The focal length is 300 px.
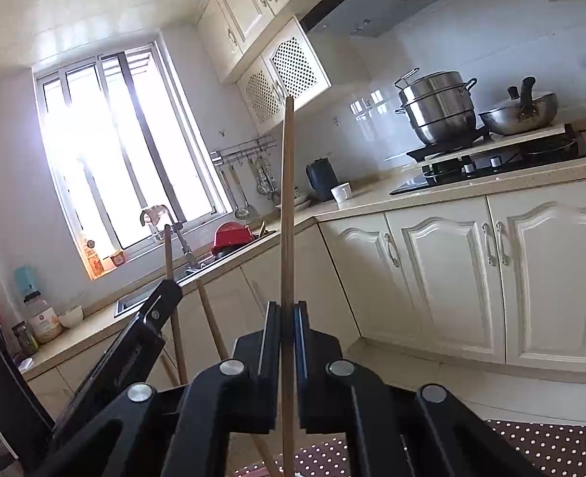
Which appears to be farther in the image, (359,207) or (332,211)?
(332,211)

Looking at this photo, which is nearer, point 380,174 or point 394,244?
point 394,244

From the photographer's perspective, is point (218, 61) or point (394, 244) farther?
point (218, 61)

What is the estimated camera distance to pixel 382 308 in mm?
1286

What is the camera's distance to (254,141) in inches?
72.53

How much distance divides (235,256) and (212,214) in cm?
68.9

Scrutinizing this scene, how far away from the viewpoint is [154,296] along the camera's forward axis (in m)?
0.170

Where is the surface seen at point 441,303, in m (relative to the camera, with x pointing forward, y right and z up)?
(0.996, 0.558, -0.246)

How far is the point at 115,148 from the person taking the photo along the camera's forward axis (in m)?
1.463

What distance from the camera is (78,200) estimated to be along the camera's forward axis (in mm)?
1330

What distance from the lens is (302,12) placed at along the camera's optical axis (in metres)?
1.145

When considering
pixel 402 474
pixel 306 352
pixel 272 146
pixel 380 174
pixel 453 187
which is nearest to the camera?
pixel 402 474

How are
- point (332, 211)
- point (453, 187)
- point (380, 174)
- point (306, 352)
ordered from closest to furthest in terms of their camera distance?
point (306, 352), point (453, 187), point (332, 211), point (380, 174)

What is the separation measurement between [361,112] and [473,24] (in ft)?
2.795

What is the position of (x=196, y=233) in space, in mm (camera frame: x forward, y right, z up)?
(1639, -553, 29)

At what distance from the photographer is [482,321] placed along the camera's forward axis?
86.2 centimetres

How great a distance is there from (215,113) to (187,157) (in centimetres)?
32.7

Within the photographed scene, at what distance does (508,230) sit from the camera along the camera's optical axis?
2.231ft

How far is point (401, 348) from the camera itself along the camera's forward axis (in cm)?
128.4

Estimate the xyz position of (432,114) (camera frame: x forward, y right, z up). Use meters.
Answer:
(0.912, 0.502, 0.440)

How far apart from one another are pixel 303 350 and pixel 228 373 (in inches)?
1.00

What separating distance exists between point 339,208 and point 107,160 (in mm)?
1332

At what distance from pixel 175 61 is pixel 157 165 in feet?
2.348
